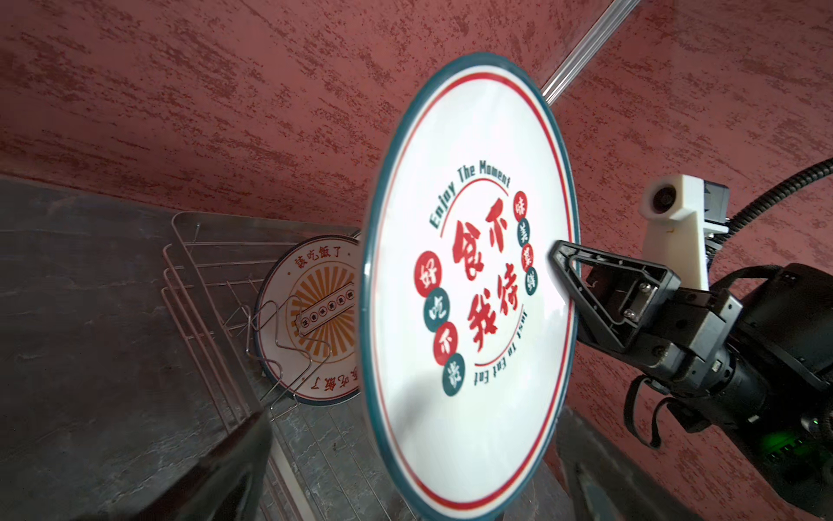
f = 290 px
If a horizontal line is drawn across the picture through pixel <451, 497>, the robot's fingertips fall above it.
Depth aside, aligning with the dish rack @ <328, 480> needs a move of 90 mm to the left and 254 mm down.
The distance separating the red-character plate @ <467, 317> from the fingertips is 62 mm.
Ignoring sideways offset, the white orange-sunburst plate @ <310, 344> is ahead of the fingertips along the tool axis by 206 mm.
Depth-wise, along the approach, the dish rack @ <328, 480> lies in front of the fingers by 122 mm.
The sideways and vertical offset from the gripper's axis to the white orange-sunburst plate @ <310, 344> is 117 mm to the left and 151 mm down.
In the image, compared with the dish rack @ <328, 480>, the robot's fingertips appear higher.
